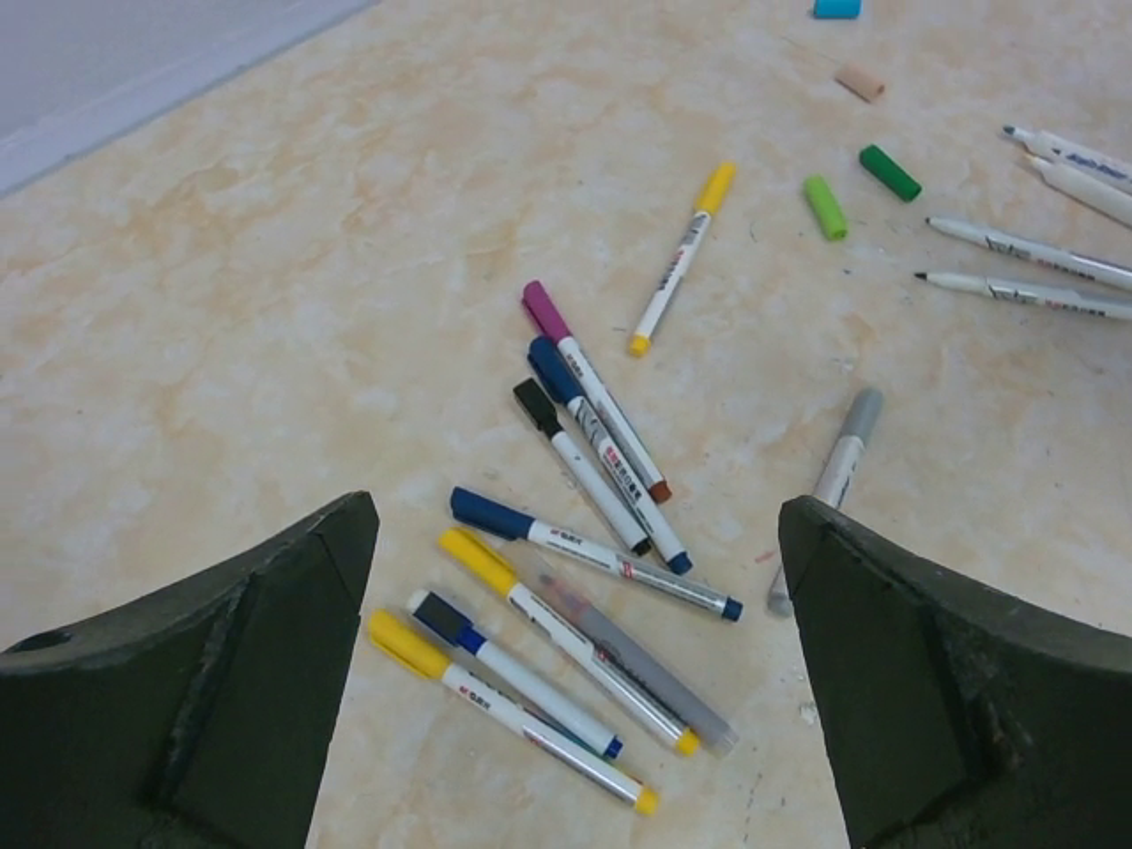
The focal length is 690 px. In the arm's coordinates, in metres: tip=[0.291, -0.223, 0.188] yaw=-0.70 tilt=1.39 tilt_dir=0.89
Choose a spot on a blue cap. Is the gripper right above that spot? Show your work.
Blue cap: at (478, 512)
Going straight down, the gripper lands at: (610, 660)
Offset right in the image ≈ -0.060 m
Offset up in the image ≈ 0.065 m
Image right, in the arm's axes = (cos(yaw), sin(yaw)) = (cos(-0.70), sin(-0.70)) = (0.765, -0.644)
Image up, in the arm's axes = (-sin(yaw), cos(yaw)) = (0.644, 0.765)
Move = offset right × image right + offset up × image up = -0.060 × (0.765, -0.644) + 0.065 × (0.644, 0.765) = (-0.004, 0.088) m
New position = tip + move = (0.291, -0.223) + (-0.004, 0.088) = (0.287, -0.135) m
Distance to move = √((-0.004)² + 0.088²) = 0.088 m
Lined up (within 0.02 m)? 0.088 ≥ 0.02, so no
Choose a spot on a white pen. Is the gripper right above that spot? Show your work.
White pen: at (1093, 269)
Going straight down, the gripper lands at: (610, 660)
Offset right in the image ≈ 0.263 m
Offset up in the image ≈ 0.200 m
Image right, in the arm's axes = (cos(yaw), sin(yaw)) = (cos(-0.70), sin(-0.70)) = (0.765, -0.644)
Image up, in the arm's axes = (-sin(yaw), cos(yaw)) = (0.644, 0.765)
Move = offset right × image right + offset up × image up = 0.263 × (0.765, -0.644) + 0.200 × (0.644, 0.765) = (0.330, -0.016) m
New position = tip + move = (0.291, -0.223) + (0.330, -0.016) = (0.621, -0.239) m
Distance to move = √(0.330² + (-0.016)²) = 0.330 m
Lined up (within 0.02 m)? 0.330 ≥ 0.02, so no
